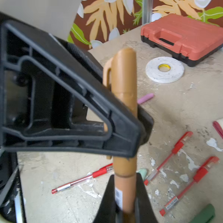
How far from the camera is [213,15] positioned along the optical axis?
1.376ft

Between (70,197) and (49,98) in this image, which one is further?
(70,197)

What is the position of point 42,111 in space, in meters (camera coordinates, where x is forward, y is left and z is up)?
(0.079, 0.041, 0.000)

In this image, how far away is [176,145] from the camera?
0.843 ft

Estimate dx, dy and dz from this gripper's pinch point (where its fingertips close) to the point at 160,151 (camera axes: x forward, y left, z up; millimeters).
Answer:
(170, -98, -30)

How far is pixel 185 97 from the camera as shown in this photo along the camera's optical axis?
0.33 metres

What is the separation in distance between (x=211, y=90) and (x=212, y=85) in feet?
0.07

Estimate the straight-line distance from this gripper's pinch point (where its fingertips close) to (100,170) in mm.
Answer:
178

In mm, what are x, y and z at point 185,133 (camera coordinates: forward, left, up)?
(273, -169, -47)

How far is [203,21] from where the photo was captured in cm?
45.5

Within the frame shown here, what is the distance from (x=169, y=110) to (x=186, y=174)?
14.5cm

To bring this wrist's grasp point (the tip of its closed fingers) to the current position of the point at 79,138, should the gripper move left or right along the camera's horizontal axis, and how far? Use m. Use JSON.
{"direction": "left", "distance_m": 0.023}

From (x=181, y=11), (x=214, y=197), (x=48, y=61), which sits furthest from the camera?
(x=181, y=11)

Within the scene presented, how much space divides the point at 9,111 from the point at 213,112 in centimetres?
37.5

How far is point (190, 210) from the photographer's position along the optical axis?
20.0 centimetres

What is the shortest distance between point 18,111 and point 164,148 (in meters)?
0.26

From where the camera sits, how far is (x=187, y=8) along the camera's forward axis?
19.08 inches

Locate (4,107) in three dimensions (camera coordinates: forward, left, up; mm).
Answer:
(70, 55, 2)

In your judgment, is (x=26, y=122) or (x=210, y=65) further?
(x=210, y=65)

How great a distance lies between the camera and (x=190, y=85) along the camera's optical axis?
351 millimetres

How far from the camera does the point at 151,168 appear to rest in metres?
0.25

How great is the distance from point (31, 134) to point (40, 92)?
0.02 meters

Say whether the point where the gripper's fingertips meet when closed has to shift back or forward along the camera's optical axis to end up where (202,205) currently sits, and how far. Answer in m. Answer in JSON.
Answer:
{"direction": "forward", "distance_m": 0.106}

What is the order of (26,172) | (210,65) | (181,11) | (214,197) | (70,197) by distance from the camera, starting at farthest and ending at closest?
(181,11), (210,65), (26,172), (70,197), (214,197)

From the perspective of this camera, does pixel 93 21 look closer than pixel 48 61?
No

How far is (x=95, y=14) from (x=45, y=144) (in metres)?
0.62

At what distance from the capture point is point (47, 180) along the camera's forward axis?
0.915 ft
